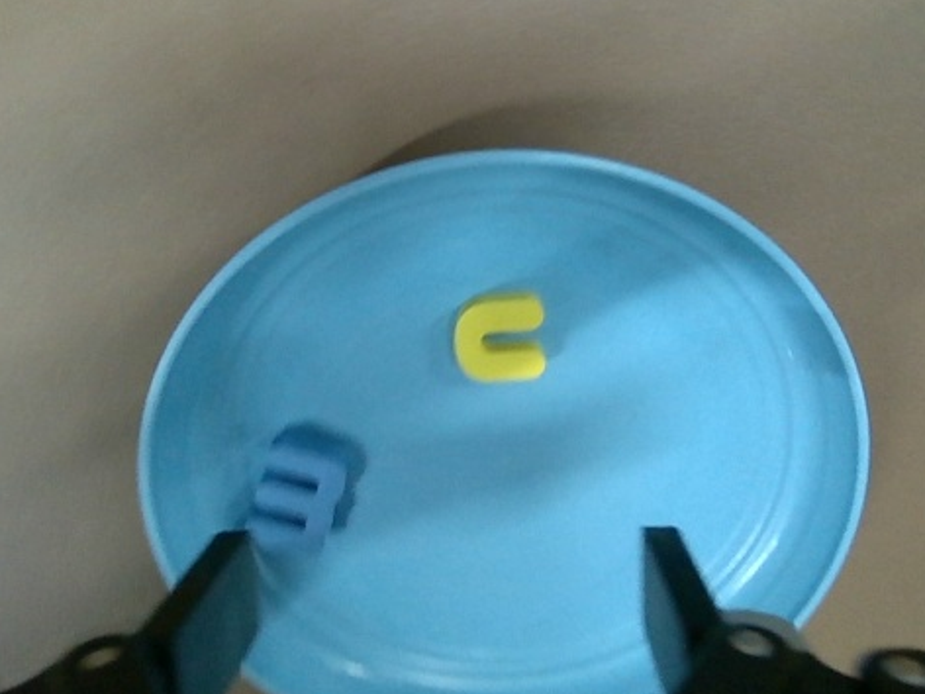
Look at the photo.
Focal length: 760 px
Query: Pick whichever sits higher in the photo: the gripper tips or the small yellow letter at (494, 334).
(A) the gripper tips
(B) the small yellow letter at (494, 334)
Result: B
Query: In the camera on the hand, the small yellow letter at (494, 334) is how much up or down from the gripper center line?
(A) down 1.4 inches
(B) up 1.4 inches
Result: B
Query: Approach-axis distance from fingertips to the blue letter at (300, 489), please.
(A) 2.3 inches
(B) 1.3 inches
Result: A
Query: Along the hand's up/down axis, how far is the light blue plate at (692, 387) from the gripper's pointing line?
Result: Up 0.8 inches.
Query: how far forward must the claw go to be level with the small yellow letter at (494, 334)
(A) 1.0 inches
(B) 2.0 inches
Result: B
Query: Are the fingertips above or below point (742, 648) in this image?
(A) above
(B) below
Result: A
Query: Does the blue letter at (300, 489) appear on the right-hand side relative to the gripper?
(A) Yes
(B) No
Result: B
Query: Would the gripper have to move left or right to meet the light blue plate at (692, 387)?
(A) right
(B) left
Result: A
